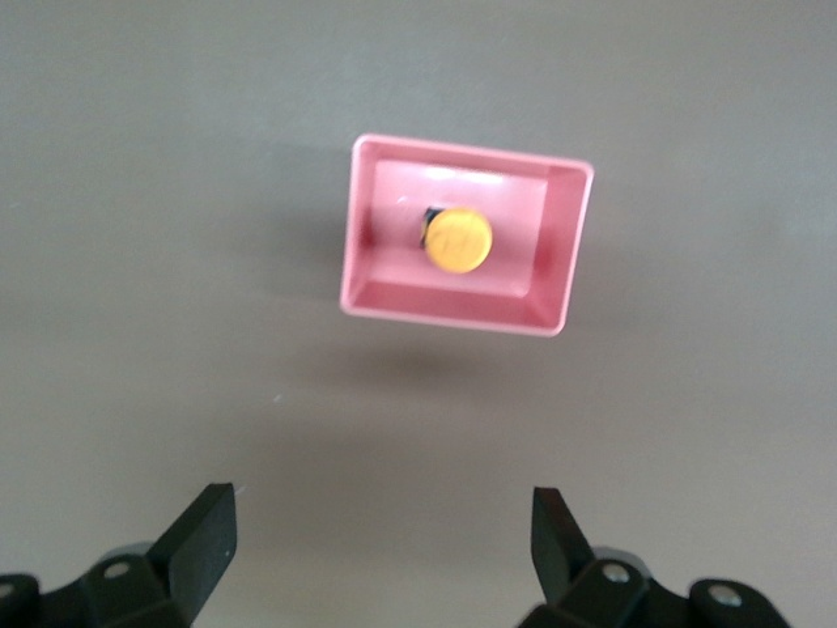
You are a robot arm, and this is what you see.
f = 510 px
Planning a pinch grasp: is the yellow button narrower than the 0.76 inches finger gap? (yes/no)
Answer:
No
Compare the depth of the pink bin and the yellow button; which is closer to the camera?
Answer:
The yellow button
